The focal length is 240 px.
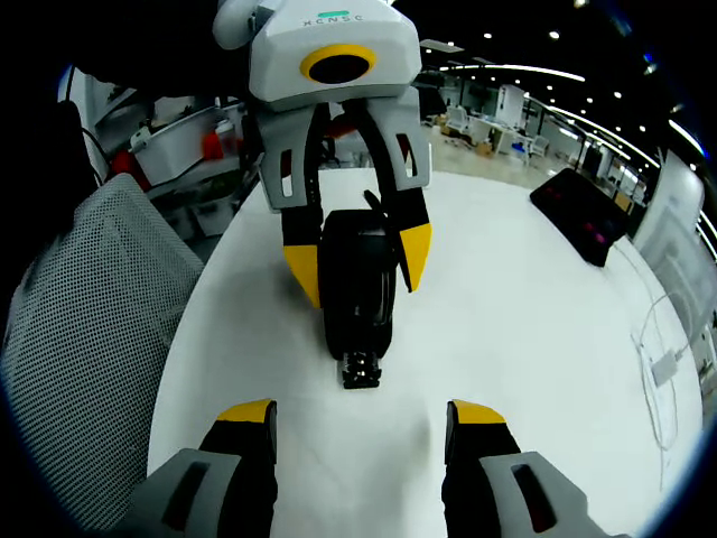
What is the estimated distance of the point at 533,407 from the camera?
13.0 centimetres

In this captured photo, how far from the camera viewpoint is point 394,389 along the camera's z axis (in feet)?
0.49

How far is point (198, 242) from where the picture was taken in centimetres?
130.8

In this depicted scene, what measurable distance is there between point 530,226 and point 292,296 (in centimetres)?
35.8

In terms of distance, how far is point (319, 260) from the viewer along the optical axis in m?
0.14

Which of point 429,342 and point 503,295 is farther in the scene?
point 503,295

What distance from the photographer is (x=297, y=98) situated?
8.7 centimetres

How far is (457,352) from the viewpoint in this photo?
0.549 feet

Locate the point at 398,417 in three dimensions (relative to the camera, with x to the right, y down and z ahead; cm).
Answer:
(2.4, 8.6, 13.6)

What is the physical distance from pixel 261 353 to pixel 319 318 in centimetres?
5.5

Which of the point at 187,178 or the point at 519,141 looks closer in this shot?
the point at 187,178

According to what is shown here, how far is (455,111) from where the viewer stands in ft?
9.32

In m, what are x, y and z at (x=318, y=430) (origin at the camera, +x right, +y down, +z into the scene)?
(-0.027, 0.092, 0.129)

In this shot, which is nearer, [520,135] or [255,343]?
[255,343]

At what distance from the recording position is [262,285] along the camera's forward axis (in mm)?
211

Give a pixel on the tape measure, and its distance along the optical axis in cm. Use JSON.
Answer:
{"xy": [359, 286], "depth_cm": 13.4}

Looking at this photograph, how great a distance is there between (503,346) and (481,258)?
0.11m

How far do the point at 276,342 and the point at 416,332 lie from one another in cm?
10.9
